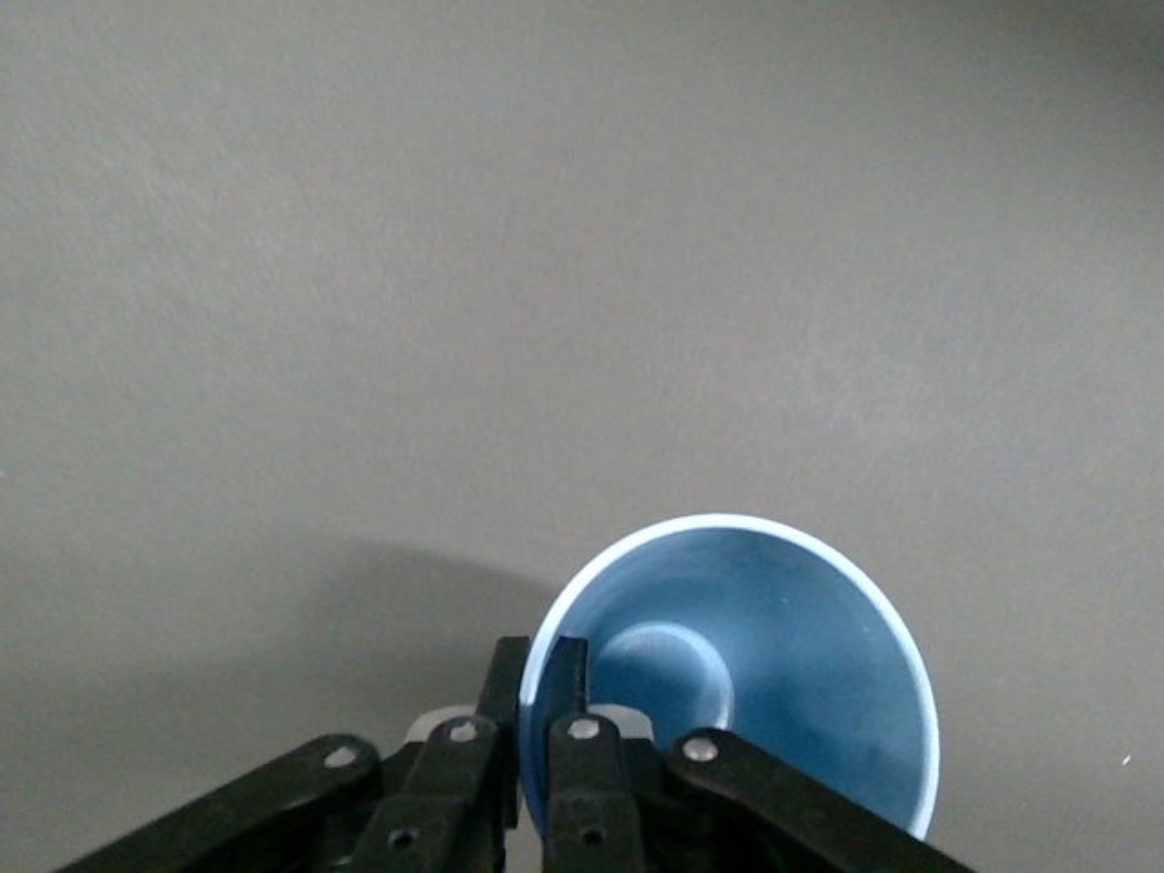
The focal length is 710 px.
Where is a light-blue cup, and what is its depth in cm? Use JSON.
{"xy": [730, 622], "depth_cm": 19.6}
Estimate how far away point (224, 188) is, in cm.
23.6
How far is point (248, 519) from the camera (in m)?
0.236
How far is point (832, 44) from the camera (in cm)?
28.5
